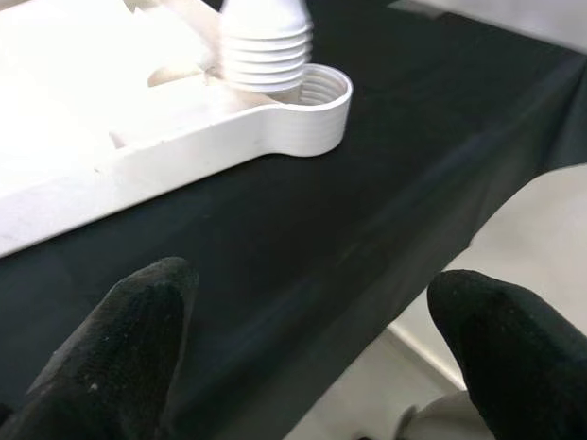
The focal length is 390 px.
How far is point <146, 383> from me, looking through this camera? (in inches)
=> Depth: 2.7 in.
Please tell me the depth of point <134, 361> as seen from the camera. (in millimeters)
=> I'd say 65 mm.
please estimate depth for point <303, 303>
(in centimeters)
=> It's 19.0 cm away.
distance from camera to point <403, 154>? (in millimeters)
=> The camera is 261 mm from point <403, 154>.
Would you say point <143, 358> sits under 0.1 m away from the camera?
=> yes
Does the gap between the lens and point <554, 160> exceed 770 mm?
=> no
